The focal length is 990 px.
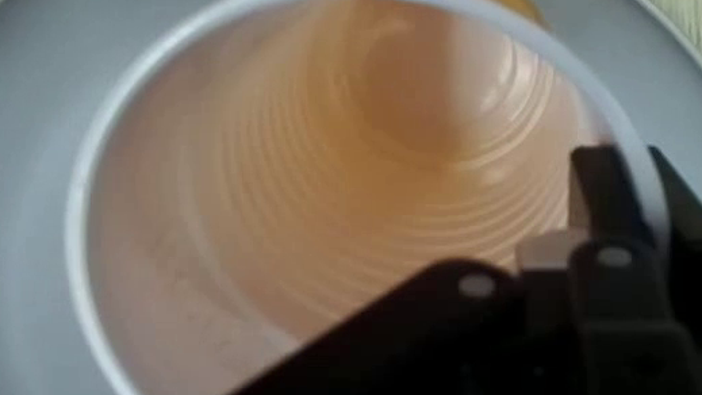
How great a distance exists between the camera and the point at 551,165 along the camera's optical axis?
26.2 cm

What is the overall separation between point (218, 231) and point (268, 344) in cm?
2.6

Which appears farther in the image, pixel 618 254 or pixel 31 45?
pixel 31 45

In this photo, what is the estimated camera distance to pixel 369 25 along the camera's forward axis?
261 millimetres

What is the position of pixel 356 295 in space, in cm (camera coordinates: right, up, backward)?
(0.2, -2.2, -22.7)

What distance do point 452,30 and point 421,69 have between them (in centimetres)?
1.4

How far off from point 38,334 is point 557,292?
0.23 meters

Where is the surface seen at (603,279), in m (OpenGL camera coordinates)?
(0.032, -0.010, -0.123)

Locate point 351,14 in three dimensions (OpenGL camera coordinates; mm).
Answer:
(0, 48, -259)

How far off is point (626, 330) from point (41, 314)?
24.3 centimetres

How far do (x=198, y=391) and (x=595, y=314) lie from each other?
98 mm

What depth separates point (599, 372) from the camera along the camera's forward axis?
0.10 meters

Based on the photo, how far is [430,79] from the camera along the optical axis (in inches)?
10.50

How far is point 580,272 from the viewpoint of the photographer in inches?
4.94

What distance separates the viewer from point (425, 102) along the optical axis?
0.27 meters

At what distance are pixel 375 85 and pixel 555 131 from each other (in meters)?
0.05

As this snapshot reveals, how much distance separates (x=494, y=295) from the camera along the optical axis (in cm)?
11.9

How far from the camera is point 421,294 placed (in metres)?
0.12

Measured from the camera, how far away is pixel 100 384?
32.2cm
